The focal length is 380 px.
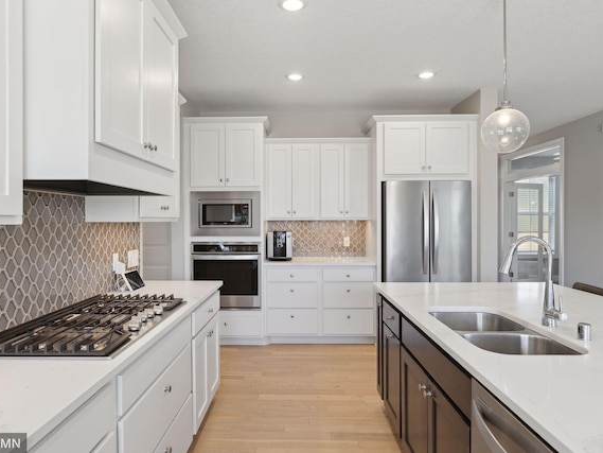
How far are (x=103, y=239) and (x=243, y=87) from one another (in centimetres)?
220

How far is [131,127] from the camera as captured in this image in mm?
1580

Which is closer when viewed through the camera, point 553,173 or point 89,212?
point 89,212

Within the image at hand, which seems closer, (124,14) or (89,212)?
(124,14)

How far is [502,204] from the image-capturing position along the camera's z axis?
663 centimetres

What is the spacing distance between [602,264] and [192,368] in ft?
16.7

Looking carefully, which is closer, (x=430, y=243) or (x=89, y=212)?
(x=89, y=212)

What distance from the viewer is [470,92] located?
4.02 meters

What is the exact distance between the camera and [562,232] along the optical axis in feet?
18.0

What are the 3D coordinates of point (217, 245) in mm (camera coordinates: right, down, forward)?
(-904, 206, 4055)

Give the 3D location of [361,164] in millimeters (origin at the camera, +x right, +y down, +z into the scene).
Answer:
(682, -696, 4305)

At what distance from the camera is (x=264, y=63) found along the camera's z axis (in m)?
3.21

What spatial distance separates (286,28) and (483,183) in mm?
2544

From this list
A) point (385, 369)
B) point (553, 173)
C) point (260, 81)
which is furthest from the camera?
point (553, 173)

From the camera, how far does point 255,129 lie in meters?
4.03

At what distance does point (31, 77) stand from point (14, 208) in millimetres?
453

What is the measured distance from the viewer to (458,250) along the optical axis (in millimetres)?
3890

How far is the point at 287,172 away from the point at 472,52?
2106 millimetres

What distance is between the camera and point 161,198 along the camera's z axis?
2.46 m

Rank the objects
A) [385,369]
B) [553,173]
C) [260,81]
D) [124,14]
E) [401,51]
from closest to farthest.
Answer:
[124,14] < [385,369] < [401,51] < [260,81] < [553,173]

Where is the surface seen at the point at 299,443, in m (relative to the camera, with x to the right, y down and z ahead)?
(-0.01, 1.32, 2.31)

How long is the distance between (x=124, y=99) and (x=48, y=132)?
37 centimetres

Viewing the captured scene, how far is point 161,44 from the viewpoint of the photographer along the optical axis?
1966 mm
